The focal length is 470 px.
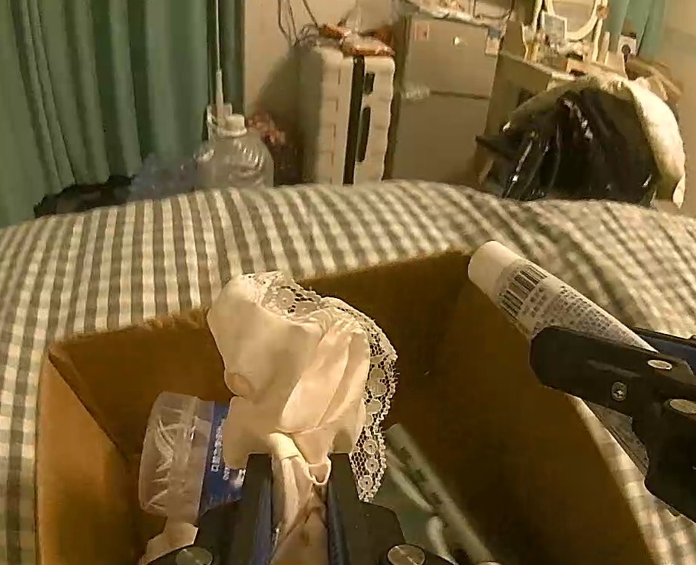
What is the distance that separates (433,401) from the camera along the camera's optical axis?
0.292 m

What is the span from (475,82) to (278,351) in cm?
186.1

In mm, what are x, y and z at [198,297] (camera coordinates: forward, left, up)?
(347, 114, -10)

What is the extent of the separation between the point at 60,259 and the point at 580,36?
2.452 metres

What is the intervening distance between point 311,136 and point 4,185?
1139mm

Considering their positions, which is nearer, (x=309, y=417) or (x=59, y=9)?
(x=309, y=417)

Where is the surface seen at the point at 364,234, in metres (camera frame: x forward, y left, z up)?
(0.416, -0.015, 0.043)

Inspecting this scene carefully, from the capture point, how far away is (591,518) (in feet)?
0.547

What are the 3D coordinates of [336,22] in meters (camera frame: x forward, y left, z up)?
(1.769, 0.017, 1.104)

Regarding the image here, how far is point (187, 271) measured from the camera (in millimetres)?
366

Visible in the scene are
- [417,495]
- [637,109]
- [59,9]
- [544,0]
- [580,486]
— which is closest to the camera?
[580,486]

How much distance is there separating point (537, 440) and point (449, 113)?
1737mm

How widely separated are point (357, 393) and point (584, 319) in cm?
7.9

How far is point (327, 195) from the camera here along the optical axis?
47.6cm

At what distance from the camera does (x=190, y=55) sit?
173.7cm

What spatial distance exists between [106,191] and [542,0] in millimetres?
2169

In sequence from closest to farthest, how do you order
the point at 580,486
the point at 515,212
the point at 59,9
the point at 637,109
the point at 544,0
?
the point at 580,486 < the point at 515,212 < the point at 637,109 < the point at 59,9 < the point at 544,0

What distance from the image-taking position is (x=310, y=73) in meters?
1.630

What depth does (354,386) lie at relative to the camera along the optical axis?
4.61 inches

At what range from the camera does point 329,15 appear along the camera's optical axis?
1745mm

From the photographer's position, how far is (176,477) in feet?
0.595

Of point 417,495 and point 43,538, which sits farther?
point 417,495

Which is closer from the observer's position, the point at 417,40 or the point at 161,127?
the point at 417,40
